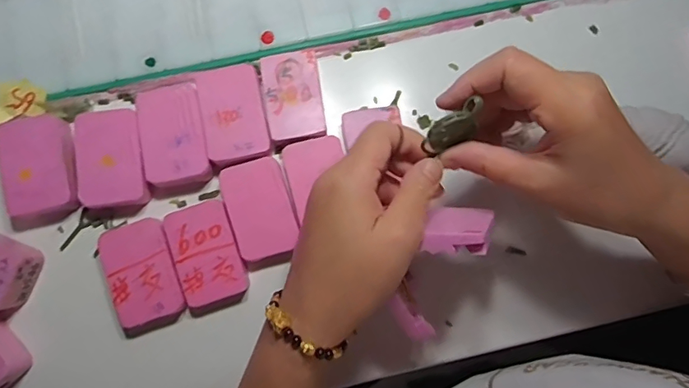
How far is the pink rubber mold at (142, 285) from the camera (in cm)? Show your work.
Opposite edges: (126, 224), (157, 327)
Physical size ≈ 7.9 cm
Apparent size = √((157 − 126)² + (327 − 224)²) = 108 px
Focal length ≈ 490 px
Distance = focal length × physical size ÷ apparent size = 490 × 7.9 ÷ 108 = 35.8 cm
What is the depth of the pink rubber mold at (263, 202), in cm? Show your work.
Opposite edges: (245, 162), (274, 255)
Physical size ≈ 7.4 cm
Apparent size = √((274 − 245)² + (255 − 162)²) = 97 px
Distance = focal length × physical size ÷ apparent size = 490 × 7.4 ÷ 97 = 37.4 cm
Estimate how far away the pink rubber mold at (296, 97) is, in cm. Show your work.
Opposite edges: (285, 53), (298, 139)
Physical size ≈ 6.7 cm
Apparent size = √((298 − 285)² + (139 − 53)²) = 87 px
Distance = focal length × physical size ÷ apparent size = 490 × 6.7 ÷ 87 = 37.7 cm
